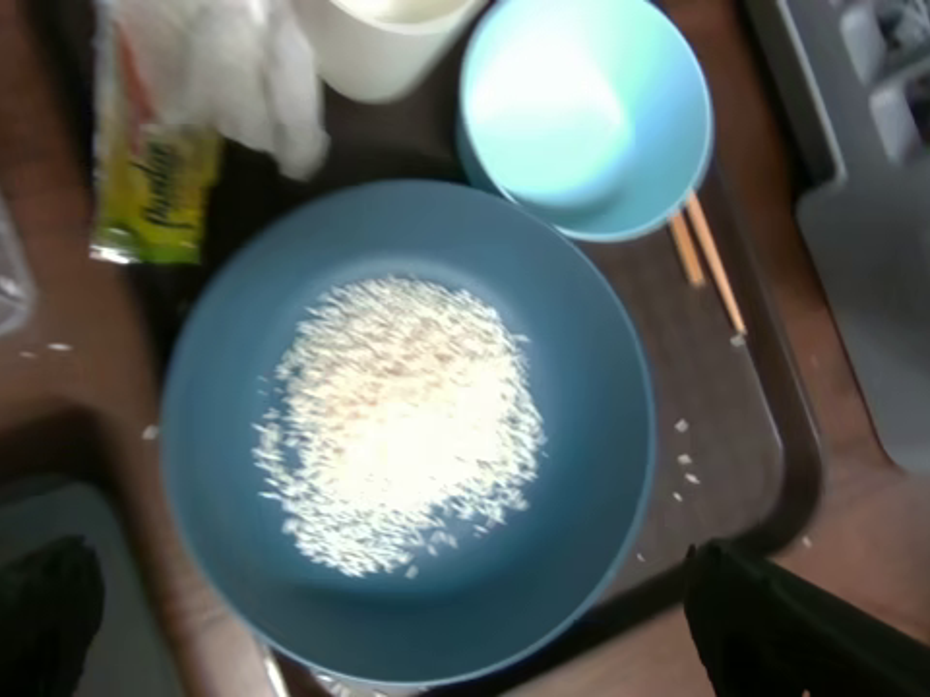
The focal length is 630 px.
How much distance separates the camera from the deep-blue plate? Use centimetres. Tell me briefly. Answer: Estimated at 27.5 cm.
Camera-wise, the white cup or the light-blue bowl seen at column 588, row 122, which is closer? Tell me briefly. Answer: Closer: the white cup
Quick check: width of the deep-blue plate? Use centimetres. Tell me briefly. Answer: 20.4 cm wide.
